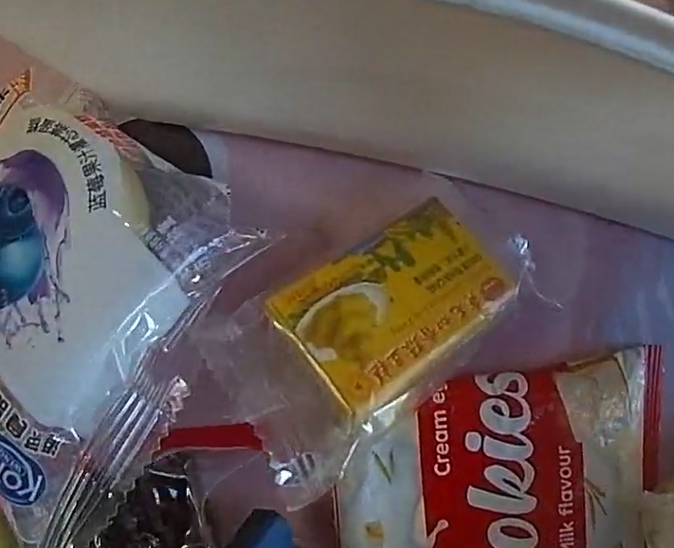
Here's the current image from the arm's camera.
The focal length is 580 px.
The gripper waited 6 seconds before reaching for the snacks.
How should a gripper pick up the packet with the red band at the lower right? Gently, to avoid crushing what's inside
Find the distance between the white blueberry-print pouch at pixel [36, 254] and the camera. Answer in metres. 0.097m
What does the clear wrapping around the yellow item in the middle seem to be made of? It seems to be made of thin, see-through plastic.
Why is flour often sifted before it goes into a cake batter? To remove lumps and add air
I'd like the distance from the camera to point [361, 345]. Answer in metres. 0.102m
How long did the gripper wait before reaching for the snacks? It waited 6 seconds.
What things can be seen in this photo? Several wrapped snacks and a pale container wall
